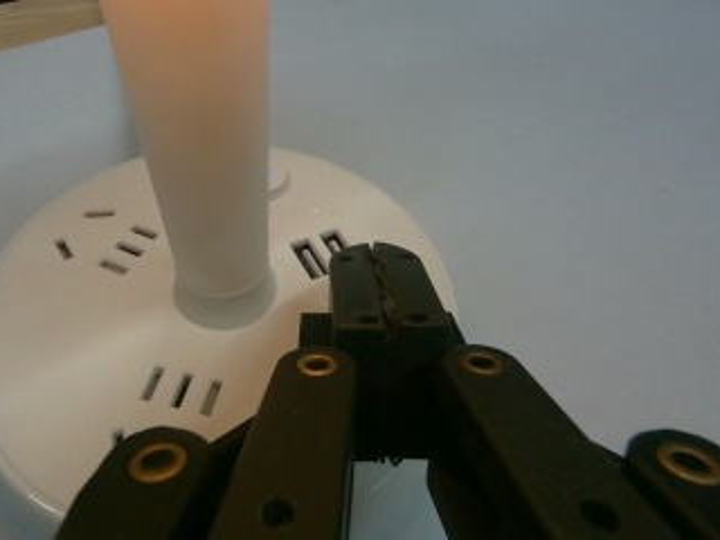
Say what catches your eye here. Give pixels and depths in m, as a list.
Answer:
- white stem [201, 147]: 0.073 m

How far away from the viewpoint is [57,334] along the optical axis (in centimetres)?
10.3

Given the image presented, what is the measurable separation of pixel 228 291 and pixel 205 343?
0.53 inches

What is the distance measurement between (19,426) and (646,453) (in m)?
0.105

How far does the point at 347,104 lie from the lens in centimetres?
22.5

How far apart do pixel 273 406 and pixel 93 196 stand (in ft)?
0.329

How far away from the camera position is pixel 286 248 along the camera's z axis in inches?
5.02

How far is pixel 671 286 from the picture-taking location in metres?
0.180

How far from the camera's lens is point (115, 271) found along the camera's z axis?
116 mm

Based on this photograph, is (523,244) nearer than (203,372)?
No

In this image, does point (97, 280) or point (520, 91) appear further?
point (520, 91)

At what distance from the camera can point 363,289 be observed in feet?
0.287

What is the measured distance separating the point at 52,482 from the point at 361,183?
107 mm

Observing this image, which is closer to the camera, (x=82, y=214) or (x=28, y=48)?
(x=82, y=214)

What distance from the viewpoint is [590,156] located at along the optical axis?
224 mm

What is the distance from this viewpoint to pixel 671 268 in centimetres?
18.6

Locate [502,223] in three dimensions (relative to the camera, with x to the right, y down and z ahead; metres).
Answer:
(0.053, -0.017, 0.189)

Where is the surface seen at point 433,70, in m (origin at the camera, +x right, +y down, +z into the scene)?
(0.037, -0.103, 0.254)
